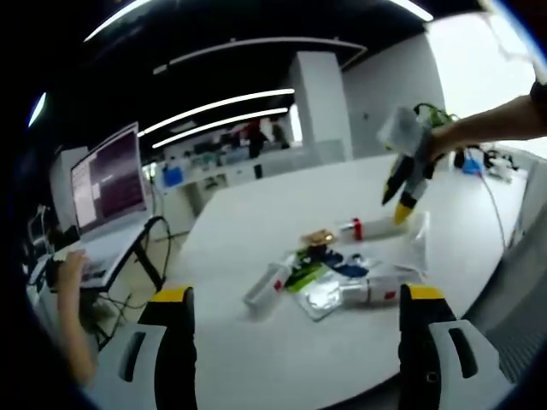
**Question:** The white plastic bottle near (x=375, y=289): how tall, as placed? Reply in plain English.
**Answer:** Its top is 1.2 inches up.

